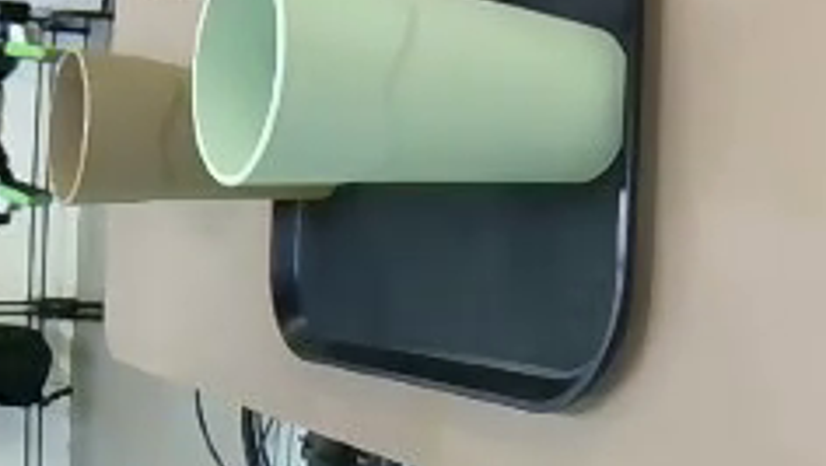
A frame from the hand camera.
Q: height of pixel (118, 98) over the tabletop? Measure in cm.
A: About 14.6 cm
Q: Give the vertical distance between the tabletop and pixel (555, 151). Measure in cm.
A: About 3.7 cm
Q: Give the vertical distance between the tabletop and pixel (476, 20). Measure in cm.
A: About 7.8 cm
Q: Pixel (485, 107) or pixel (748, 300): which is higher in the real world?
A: Pixel (485, 107)
